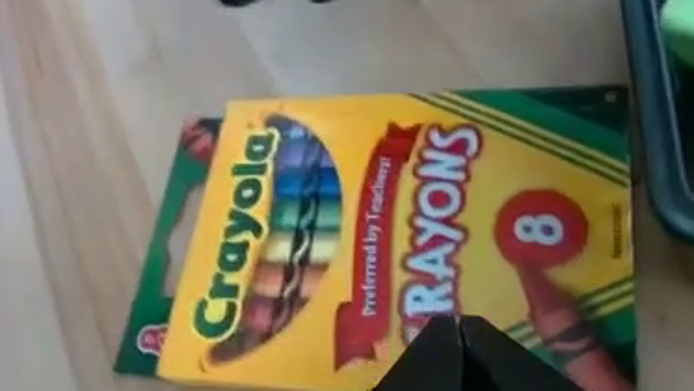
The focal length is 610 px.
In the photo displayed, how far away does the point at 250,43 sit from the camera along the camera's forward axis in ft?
0.610

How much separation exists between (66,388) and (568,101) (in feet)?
0.439

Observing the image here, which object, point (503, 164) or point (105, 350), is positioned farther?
point (105, 350)

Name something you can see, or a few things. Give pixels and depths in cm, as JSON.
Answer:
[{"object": "Crayola crayon box", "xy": [395, 241], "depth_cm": 12.7}]

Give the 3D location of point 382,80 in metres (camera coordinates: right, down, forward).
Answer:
(0.010, -0.030, 0.163)

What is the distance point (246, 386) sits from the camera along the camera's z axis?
12.4cm

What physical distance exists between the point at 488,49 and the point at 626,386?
3.61 inches

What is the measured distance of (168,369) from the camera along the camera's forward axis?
0.131m

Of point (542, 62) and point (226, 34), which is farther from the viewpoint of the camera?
point (226, 34)

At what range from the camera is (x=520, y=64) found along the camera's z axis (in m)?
0.152

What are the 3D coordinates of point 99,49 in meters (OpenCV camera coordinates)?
(-0.078, -0.046, 0.206)

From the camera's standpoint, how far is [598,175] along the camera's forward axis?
0.396ft

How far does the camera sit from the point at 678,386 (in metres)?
0.106

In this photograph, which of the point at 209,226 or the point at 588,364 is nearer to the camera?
the point at 588,364

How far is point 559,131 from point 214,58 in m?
0.106

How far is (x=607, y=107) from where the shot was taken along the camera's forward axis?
128 mm

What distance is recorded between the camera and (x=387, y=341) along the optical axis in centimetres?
11.7

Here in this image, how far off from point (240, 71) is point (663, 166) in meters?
0.133
